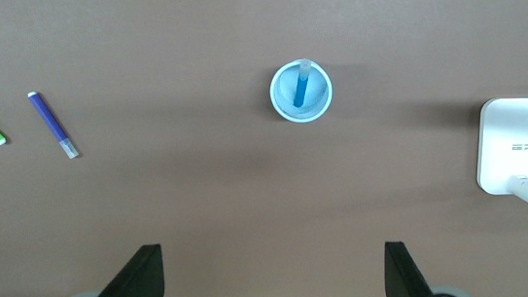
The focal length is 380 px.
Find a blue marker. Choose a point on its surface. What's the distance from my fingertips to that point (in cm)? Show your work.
Where the fingertips would meet: pixel (274, 248), depth ≈ 16.4 cm
Blue marker: pixel (36, 99), depth ≈ 64.5 cm
Forward = object depth − fingertip depth = 64.5 − 16.4 = 48.1 cm
Right of the fingertips ≈ -44.3 cm
Down from the fingertips ≈ -8.0 cm
Distance = √(forward² + right² + down²) = √(48.1² + (-44.3)² + (-8.0)²) = 65.9 cm
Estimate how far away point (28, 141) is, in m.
0.671
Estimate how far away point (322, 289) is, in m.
0.706
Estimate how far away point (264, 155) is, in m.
0.663
